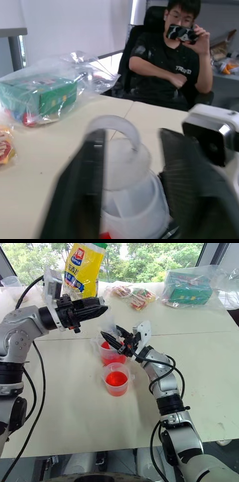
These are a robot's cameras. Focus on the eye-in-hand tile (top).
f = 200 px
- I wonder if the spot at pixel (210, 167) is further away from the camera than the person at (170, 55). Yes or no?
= No.
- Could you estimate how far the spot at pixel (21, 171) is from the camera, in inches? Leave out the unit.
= 13.6
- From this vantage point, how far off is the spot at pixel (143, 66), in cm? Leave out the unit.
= 97.8
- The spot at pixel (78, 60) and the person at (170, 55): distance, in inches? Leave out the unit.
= 20.8
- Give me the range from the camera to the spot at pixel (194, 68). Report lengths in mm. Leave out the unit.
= 993
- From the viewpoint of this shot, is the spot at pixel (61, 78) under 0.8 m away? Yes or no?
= Yes.
